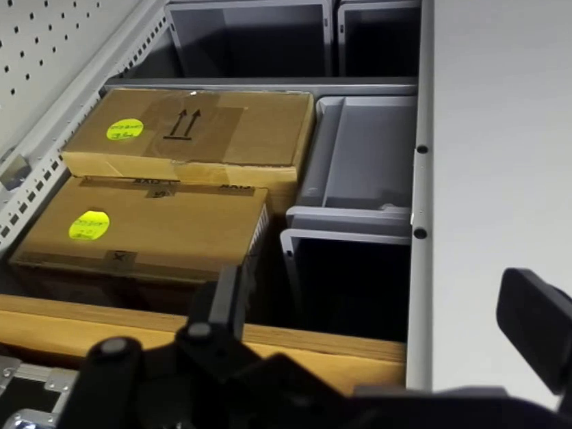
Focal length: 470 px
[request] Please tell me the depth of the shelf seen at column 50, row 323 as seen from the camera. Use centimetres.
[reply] 57.2 cm
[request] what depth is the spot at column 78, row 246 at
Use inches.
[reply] 27.4 in
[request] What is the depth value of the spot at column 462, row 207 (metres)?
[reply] 0.554 m
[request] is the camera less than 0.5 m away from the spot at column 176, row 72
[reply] no
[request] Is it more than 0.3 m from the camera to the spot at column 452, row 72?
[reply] yes
